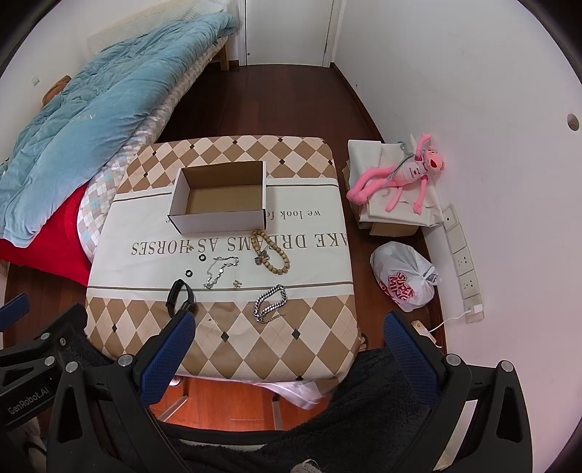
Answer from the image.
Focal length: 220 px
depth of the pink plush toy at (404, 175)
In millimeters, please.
785 millimeters
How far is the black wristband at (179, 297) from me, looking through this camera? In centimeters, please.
37 centimeters
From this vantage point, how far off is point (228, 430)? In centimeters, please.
59 centimeters
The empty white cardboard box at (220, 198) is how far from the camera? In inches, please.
18 inches
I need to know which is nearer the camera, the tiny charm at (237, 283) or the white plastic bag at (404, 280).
The tiny charm
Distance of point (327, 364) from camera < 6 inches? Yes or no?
No
